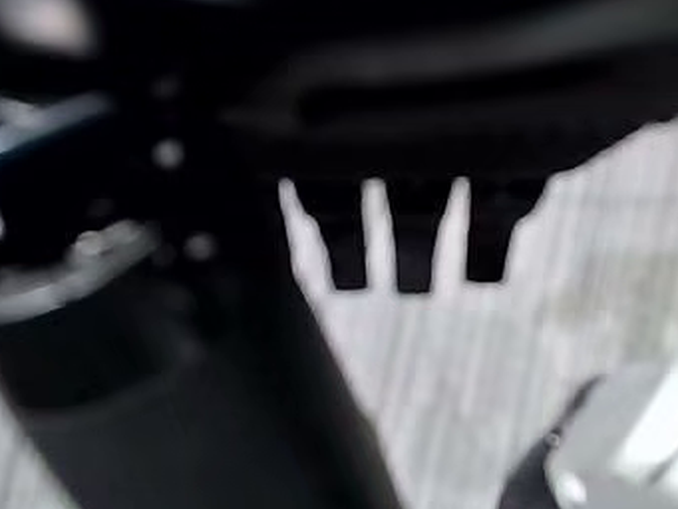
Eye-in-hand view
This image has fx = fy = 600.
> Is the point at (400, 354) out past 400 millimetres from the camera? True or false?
true
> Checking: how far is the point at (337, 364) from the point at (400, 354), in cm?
60 centimetres
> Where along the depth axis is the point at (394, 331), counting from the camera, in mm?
655 millimetres
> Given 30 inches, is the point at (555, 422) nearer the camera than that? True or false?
true
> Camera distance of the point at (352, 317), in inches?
27 inches
